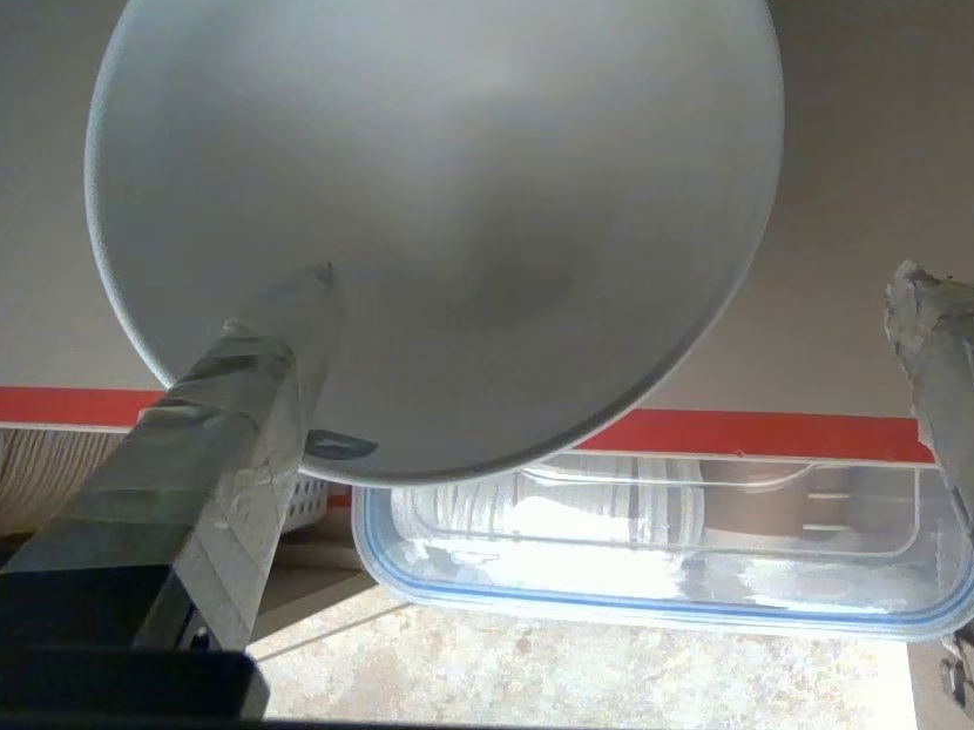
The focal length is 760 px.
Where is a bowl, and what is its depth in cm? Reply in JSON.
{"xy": [434, 187], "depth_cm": 17.2}
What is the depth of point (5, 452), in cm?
33.1
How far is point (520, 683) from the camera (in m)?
0.652
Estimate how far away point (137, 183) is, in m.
0.137
